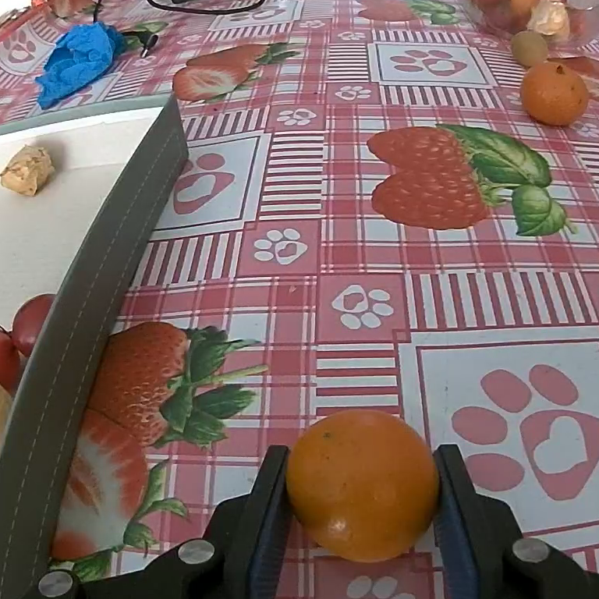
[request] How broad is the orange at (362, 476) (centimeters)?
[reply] About 3.2 cm.
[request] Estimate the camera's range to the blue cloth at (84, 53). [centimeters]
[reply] That's 28.4 cm.
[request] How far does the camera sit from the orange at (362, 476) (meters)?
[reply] Somewhere near 0.093 m.
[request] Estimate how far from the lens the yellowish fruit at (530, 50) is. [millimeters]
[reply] I'd say 256 mm.
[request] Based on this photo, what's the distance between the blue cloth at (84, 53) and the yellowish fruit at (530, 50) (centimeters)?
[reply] Straight line: 33.4 cm.
